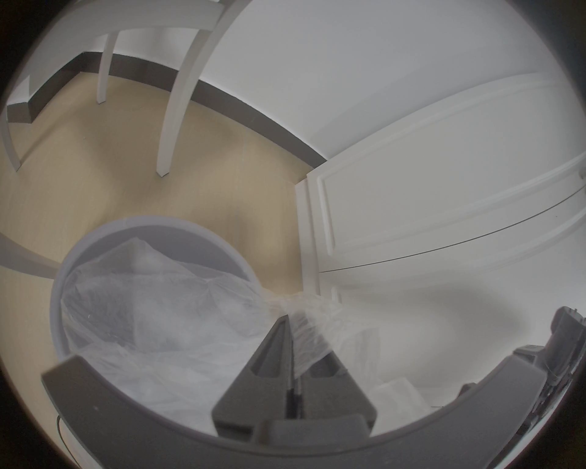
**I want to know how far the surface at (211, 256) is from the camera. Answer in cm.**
I'd estimate 17.7 cm.

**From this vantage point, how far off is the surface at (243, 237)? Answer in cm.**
Looks like 45.5 cm.

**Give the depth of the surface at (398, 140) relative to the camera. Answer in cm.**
Maybe 36.4 cm.

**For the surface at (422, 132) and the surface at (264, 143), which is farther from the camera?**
It would be the surface at (264, 143).

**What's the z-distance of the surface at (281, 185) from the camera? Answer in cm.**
Close to 63.7 cm.

